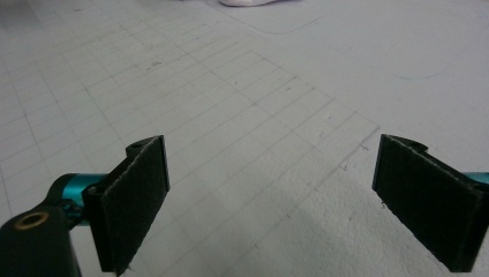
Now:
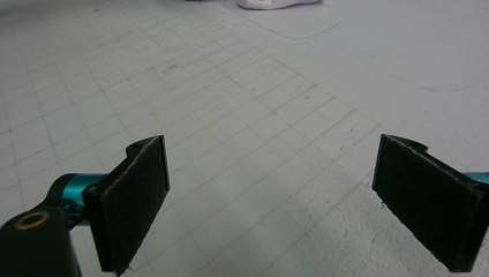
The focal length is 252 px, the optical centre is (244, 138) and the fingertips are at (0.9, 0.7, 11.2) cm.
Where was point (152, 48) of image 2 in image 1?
[135, 46]
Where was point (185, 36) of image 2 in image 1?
[167, 33]
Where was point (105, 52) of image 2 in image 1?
[88, 51]
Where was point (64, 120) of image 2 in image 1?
[47, 119]
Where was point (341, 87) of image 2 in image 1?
[320, 78]
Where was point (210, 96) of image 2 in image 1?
[194, 90]
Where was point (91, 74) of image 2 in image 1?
[74, 73]
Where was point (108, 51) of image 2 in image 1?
[91, 50]
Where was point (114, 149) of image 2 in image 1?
[100, 145]
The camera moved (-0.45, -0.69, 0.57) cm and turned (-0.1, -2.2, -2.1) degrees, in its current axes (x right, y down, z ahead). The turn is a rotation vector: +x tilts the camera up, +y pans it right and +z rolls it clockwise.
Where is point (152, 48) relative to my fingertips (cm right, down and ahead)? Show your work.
Match in image 1: (135, 46)
Lens distortion: small
With the camera's turn undone = (135, 46) rotated by (0.1, 2.2, 2.1) degrees = (150, 43)
Shift in y = 43 - 48 = -5 px, too small to triangulate
Depth by eye: about 25.1 cm
Right of the camera = (x - centre x) * depth / focal length = (152 - 244) * 25.1 / 252 = -9.2 cm
Down from the camera = (y - centre y) * depth / focal length = (48 - 138) * 25.1 / 252 = -9.0 cm
From the fingertips = (right, down, depth) - fingertips = (-9.2, -9.0, 25.1) - (0.9, 0.7, 11.2) = (-10.1, -9.7, 13.9) cm
Would the fingertips close on that exact spot? no
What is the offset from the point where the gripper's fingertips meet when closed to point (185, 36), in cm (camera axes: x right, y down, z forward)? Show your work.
Match in image 1: (167, 33)
Lens distortion: small
With the camera's turn undone = (167, 33) rotated by (0.1, 2.2, 2.1) degrees = (181, 31)
Shift in y = 31 - 36 = -5 px, too small to triangulate
Depth by eye: about 26.3 cm
Right of the camera = (x - centre x) * depth / focal length = (185 - 244) * 26.3 / 252 = -6.2 cm
Down from the camera = (y - centre y) * depth / focal length = (36 - 138) * 26.3 / 252 = -10.6 cm
From the fingertips = (right, down, depth) - fingertips = (-6.2, -10.6, 26.3) - (0.9, 0.7, 11.2) = (-7.1, -11.3, 15.1) cm
Would the fingertips close on that exact spot? no
